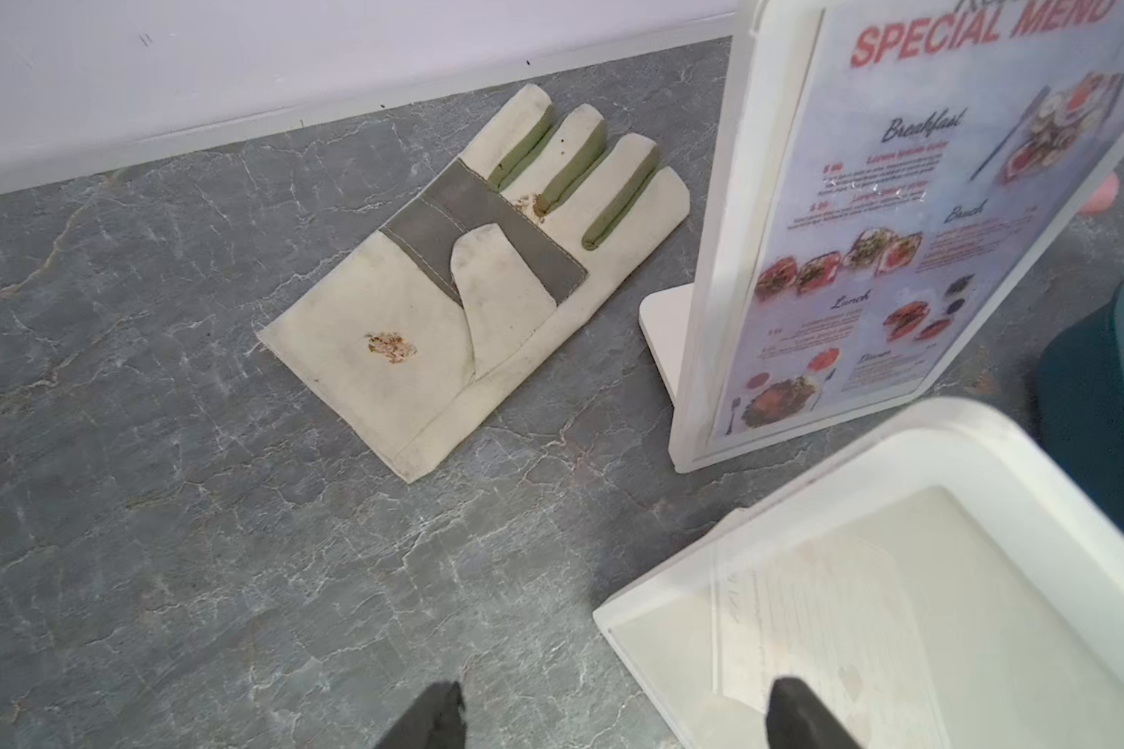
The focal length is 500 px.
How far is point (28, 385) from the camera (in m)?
0.282
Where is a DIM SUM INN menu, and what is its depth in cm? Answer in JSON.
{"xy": [970, 99], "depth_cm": 14.8}
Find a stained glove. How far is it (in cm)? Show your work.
Location: (459, 295)
Edge pixels: (335, 411), (610, 146)
Size in pixels = sqrt((610 - 335)^2 + (411 - 146)^2) = 382 px
Physical size ≈ 24.4 cm
Depth = focal length * physical size / size in pixels = 500 * 24.4 / 382 = 31.9 cm
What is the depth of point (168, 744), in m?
0.241
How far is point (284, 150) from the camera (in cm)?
33.6
